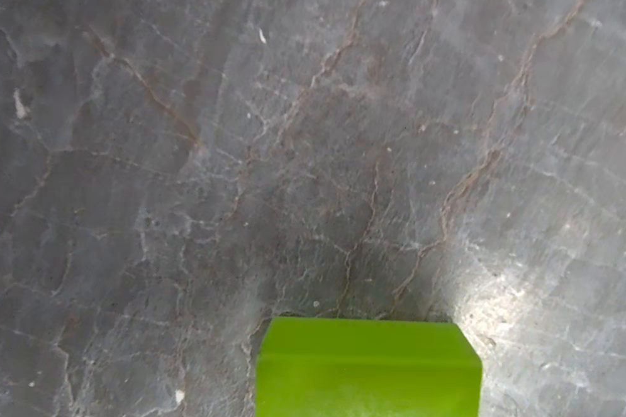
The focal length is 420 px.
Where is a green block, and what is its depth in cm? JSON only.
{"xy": [365, 389], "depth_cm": 11.1}
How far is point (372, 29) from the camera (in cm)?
12.3
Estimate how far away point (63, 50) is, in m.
0.119
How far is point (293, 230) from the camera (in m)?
0.131
